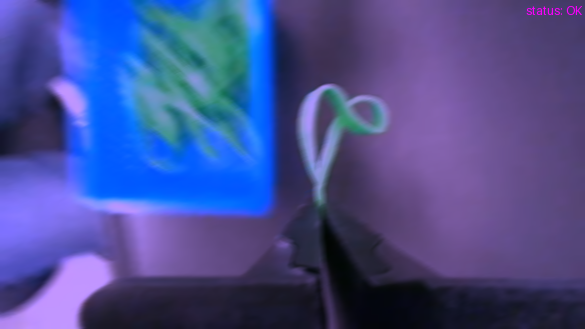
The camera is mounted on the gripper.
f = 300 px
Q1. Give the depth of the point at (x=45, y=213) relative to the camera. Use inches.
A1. 16.8 inches

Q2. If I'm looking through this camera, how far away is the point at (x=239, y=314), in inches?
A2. 1.3 inches

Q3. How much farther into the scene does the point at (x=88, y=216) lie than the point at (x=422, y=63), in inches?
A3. 9.8 inches

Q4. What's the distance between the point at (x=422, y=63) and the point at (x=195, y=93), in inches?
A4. 6.0 inches

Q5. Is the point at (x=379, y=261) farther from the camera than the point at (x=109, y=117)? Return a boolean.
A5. false

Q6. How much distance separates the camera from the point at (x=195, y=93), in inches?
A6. 7.9 inches

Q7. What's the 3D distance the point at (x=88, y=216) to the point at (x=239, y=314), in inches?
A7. 20.0 inches

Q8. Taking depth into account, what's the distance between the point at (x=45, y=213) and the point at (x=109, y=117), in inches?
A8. 14.0 inches

